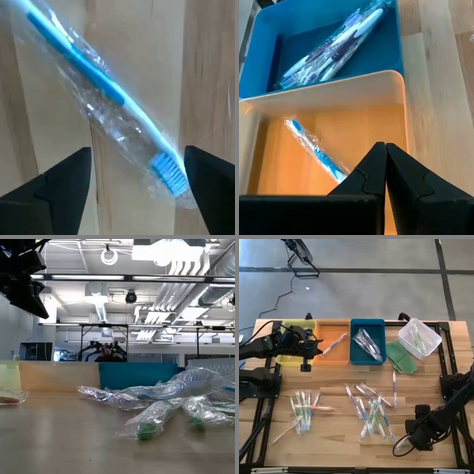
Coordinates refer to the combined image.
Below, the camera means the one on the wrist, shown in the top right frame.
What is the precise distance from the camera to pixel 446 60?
292mm

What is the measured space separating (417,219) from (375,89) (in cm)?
22.2

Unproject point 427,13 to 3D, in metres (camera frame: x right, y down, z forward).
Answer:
(0.113, -0.166, 0.333)

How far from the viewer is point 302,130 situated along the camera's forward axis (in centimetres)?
33.0

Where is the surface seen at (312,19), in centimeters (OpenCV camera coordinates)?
(-8.1, -18.4, 40.0)

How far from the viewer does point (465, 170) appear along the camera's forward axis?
0.767 ft

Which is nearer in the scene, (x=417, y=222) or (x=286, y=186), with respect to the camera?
(x=417, y=222)

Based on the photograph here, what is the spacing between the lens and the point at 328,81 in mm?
271

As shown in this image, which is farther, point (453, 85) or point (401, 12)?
point (401, 12)

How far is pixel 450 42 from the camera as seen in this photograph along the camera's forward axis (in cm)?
30.0

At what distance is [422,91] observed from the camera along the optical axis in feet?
0.95

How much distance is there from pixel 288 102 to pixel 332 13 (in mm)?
188

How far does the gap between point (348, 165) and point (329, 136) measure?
0.181ft

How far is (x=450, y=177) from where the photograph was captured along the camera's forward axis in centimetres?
23.7

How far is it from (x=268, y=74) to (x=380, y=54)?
8.17 inches

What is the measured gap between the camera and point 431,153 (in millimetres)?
255

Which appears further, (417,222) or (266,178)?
(266,178)
